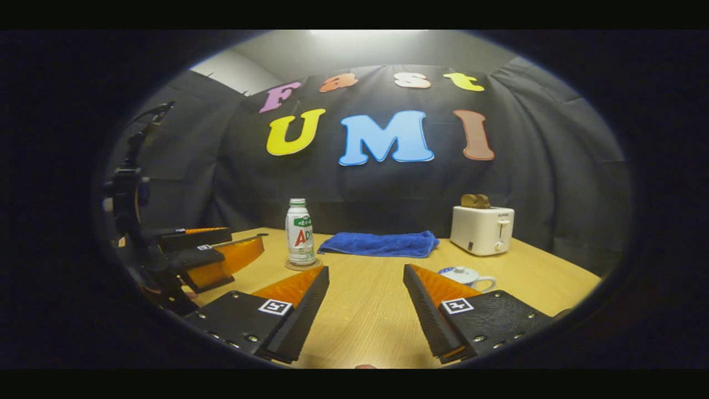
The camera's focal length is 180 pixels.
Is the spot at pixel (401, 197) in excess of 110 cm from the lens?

No

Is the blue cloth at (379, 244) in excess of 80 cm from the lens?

No

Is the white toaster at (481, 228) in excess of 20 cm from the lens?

Yes

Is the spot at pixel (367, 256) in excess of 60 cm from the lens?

No

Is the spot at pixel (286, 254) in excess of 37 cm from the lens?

Yes

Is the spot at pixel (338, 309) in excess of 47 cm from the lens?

No

